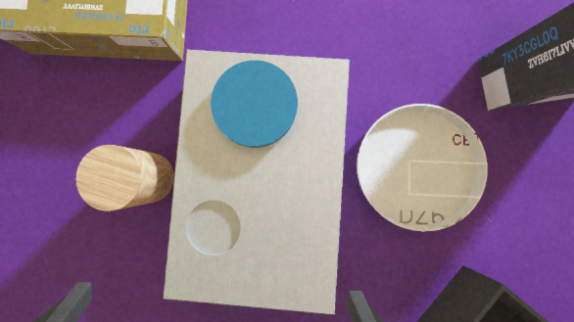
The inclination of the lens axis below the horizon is 87 deg.
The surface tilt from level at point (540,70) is 90 deg.
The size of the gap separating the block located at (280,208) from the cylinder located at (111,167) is 1.2 cm.
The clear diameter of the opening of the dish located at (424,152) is 7.3 cm.
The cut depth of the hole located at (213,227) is 0.3 cm.
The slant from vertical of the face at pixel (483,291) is 0 deg.
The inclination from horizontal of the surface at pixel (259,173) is 0 deg.
